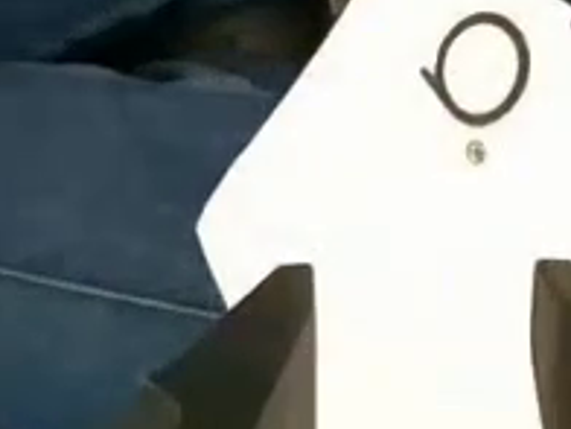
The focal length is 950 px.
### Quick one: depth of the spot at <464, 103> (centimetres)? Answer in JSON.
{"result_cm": 15.9}

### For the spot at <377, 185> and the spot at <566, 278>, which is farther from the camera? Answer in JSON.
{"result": "spot at <377, 185>"}

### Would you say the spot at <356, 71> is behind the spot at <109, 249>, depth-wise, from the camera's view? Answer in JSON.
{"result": false}

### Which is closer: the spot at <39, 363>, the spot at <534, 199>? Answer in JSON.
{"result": "spot at <534, 199>"}

